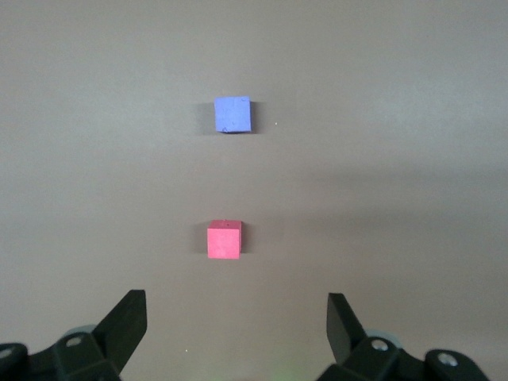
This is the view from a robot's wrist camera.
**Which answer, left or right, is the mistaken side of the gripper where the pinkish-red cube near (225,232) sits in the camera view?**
Right.

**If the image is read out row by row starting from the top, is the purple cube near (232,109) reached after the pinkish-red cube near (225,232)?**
No.

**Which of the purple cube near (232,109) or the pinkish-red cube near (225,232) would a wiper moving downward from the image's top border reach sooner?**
The purple cube.

